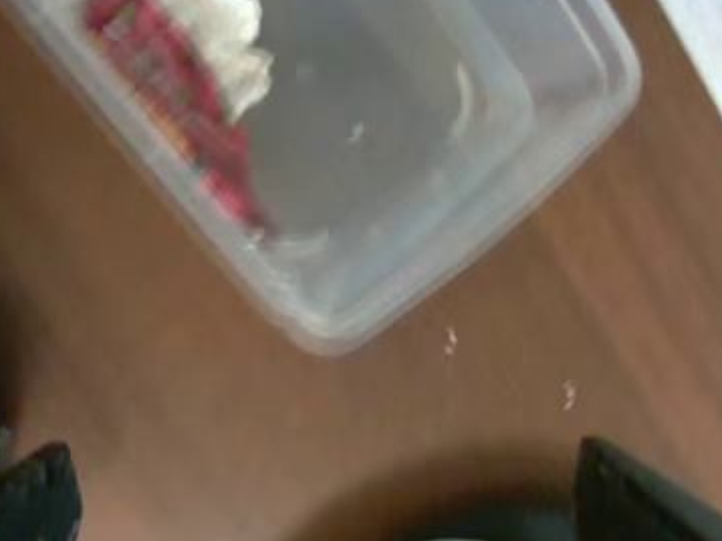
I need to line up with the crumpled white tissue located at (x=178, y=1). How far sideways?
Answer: 7.6 cm to the left
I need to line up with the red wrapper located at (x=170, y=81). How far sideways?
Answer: 8.1 cm to the left
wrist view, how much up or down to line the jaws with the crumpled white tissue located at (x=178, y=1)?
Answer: 3.8 cm up
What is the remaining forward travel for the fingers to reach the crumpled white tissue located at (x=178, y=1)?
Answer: about 27.4 cm
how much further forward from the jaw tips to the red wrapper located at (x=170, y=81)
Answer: about 26.3 cm
